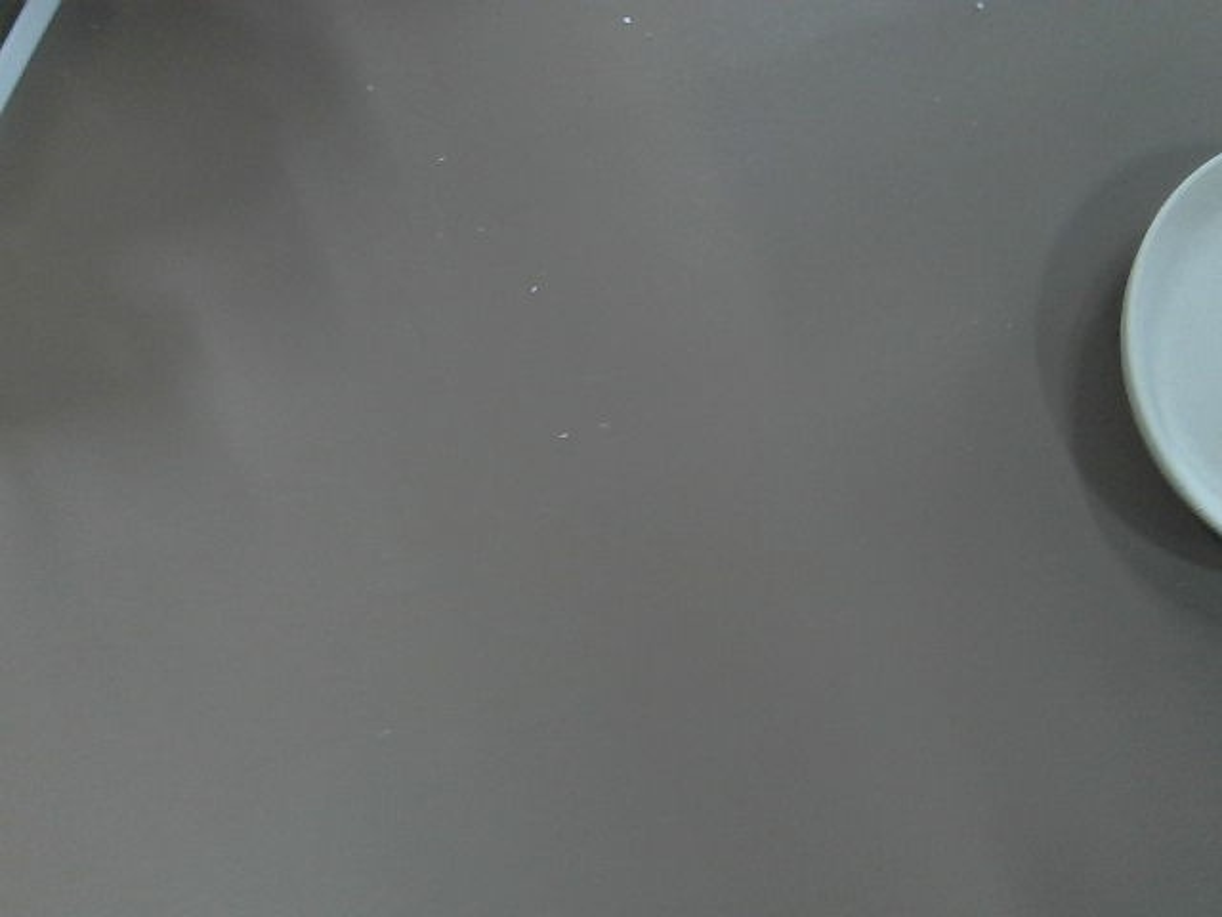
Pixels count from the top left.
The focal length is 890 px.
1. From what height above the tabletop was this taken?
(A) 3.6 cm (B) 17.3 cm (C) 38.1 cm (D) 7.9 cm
C
